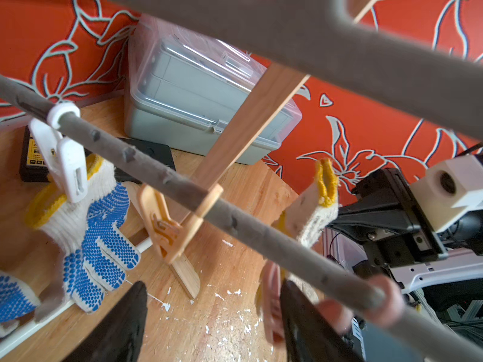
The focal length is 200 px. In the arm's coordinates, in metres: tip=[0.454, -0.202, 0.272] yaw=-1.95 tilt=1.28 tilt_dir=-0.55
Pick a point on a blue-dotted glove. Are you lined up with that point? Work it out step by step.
Blue-dotted glove: pixel (94, 226)
Going straight down, the gripper lands at: (110, 347)
Error right in the image ~ -0.064 m
Error up in the image ~ 0.082 m
Image right, in the arm's axes = (cos(yaw), sin(yaw)) = (cos(-1.95), sin(-1.95)) = (-0.370, -0.929)
Image up, in the arm's axes = (-sin(yaw), cos(yaw)) = (0.929, -0.370)
Move = error right * image right + error up * image up = -0.064 * (-0.370, -0.929) + 0.082 * (0.929, -0.370) = (0.100, 0.029) m
Goal = tip + move = (0.454, -0.202) + (0.100, 0.029) = (0.554, -0.173) m
Distance to move = sqrt(0.100**2 + 0.029**2) = 0.104 m
Lined up (within 0.02 m)? 0.104 >= 0.02, so no
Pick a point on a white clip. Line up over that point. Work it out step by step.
White clip: pixel (69, 169)
Going straight down, the gripper lands at: (110, 347)
Error right in the image ~ -0.087 m
Error up in the image ~ 0.067 m
Image right, in the arm's axes = (cos(yaw), sin(yaw)) = (cos(-1.95), sin(-1.95)) = (-0.370, -0.929)
Image up, in the arm's axes = (-sin(yaw), cos(yaw)) = (0.929, -0.370)
Move = error right * image right + error up * image up = -0.087 * (-0.370, -0.929) + 0.067 * (0.929, -0.370) = (0.094, 0.056) m
Goal = tip + move = (0.454, -0.202) + (0.094, 0.056) = (0.548, -0.146) m
Distance to move = sqrt(0.094**2 + 0.056**2) = 0.109 m
Lined up before the move (within 0.02 m)? 0.109 >= 0.02, so no
